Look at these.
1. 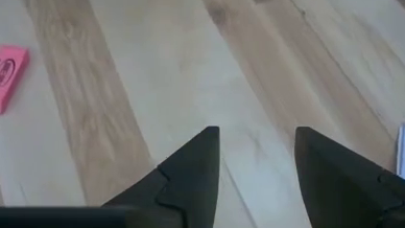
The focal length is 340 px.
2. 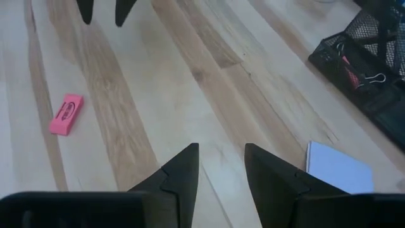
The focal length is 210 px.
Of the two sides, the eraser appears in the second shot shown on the left.
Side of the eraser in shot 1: left.
